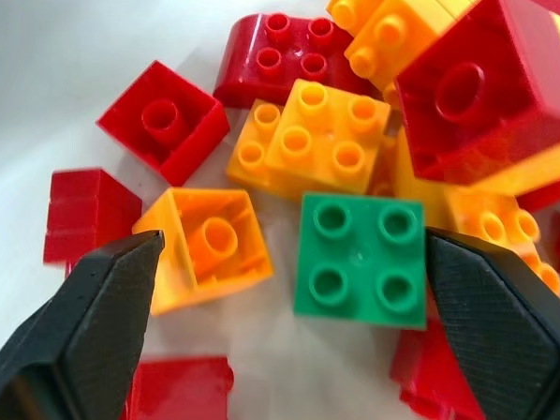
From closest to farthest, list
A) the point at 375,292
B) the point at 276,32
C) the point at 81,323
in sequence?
1. the point at 81,323
2. the point at 375,292
3. the point at 276,32

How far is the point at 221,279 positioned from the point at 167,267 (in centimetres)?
1.6

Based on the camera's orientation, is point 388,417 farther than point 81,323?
Yes

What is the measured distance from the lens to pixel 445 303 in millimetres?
87

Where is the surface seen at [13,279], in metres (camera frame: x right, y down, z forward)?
(-0.091, 0.024, 0.123)

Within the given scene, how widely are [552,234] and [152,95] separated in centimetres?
14.7

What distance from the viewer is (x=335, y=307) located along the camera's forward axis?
0.292 feet

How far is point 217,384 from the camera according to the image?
96 mm

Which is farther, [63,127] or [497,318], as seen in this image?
[63,127]

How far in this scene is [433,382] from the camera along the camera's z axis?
0.095 m

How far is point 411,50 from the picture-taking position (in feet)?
0.358

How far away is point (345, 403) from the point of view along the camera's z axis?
0.109m

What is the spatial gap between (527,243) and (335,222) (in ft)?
0.179

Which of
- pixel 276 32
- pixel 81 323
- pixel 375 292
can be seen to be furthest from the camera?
pixel 276 32

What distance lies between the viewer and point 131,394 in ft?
0.289

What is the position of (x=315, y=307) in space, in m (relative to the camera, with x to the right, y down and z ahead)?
(0.008, 0.023, 0.089)

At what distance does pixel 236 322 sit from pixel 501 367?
7.4 cm

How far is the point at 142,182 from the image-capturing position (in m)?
0.134

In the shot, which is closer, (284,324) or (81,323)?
(81,323)

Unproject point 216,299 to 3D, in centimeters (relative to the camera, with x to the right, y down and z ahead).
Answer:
(-2.0, 2.9, 11.9)

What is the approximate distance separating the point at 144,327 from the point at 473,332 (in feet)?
0.234

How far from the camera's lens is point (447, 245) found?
87 millimetres
